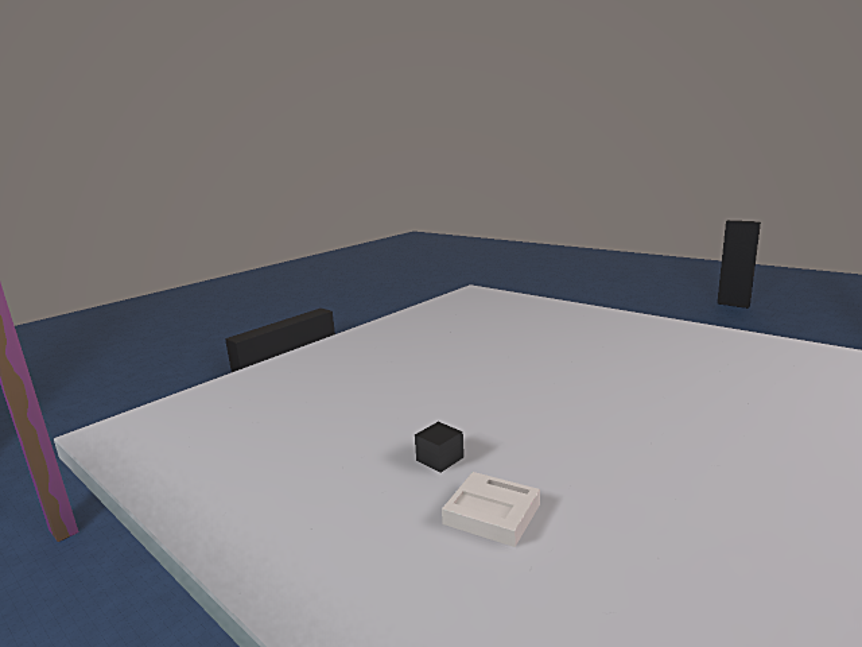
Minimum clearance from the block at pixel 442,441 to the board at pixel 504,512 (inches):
1.6
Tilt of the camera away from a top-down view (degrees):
71
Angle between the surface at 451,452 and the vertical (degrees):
0
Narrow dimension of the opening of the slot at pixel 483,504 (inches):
0.8
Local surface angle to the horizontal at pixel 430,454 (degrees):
90
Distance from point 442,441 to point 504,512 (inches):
4.3
